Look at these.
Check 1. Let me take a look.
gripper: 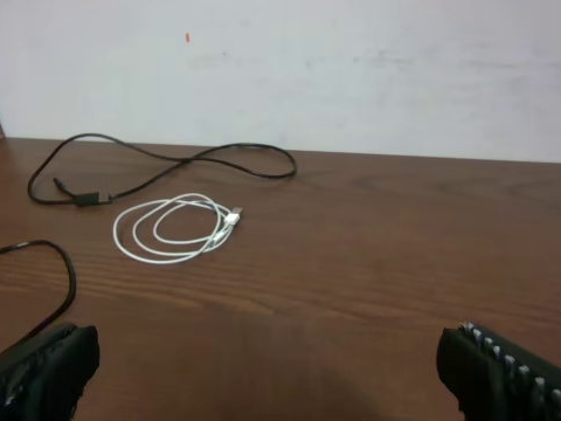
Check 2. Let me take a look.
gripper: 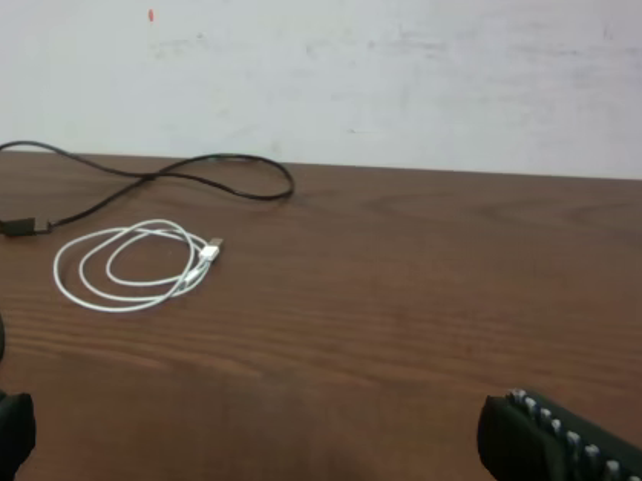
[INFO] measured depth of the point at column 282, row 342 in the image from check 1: 293 mm
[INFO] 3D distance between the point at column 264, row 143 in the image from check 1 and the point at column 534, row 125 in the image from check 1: 403 mm
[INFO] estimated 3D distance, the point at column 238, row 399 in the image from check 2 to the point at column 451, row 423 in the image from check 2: 126 mm
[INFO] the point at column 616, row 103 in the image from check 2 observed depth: 581 mm
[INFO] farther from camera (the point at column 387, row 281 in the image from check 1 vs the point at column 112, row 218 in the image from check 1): The point at column 112, row 218 in the image from check 1
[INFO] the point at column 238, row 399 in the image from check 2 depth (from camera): 299 mm
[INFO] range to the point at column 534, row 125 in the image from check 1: 562 mm
